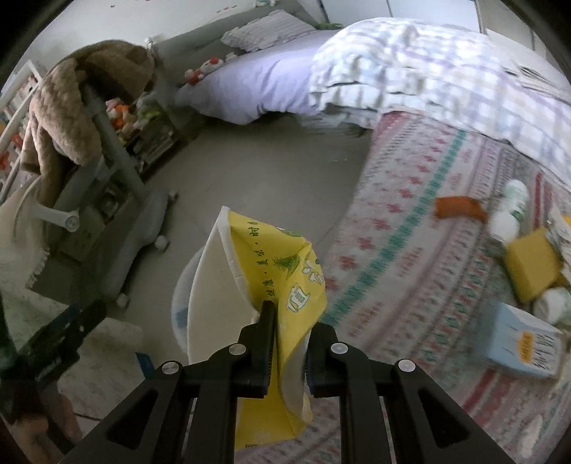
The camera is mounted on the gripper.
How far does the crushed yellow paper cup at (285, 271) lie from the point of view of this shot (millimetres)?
Roughly 100 mm from the viewpoint.
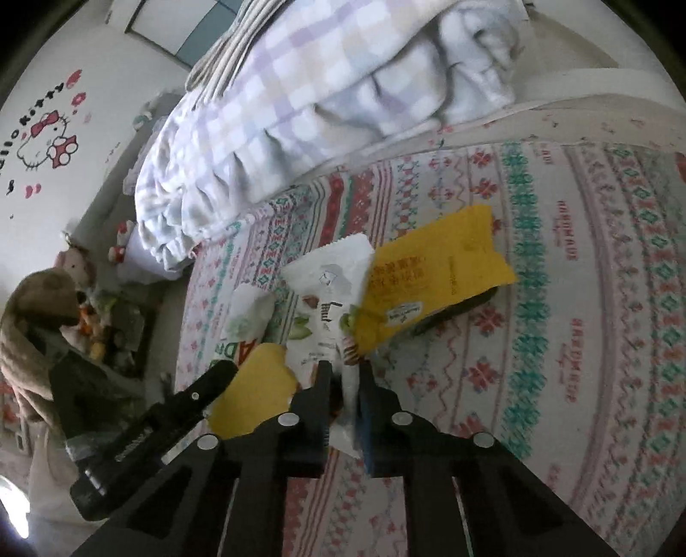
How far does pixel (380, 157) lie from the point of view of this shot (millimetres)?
Roughly 192 mm from the viewpoint.
